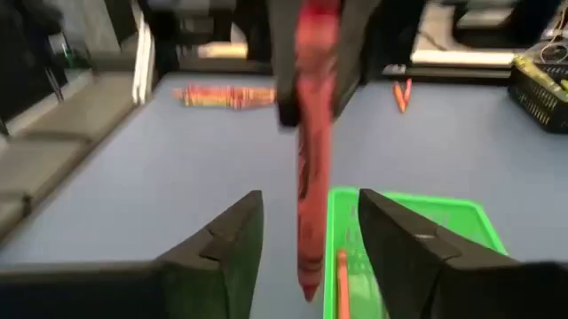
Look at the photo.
gripper line to the red crayon at (x=318, y=22), vertical (wrist cam) ... 6 centimeters up
the green tray at (x=458, y=213) side relative to gripper (left/right) ... Right
EE vertical move in image to aim at the green tray at (x=458, y=213) ... Down
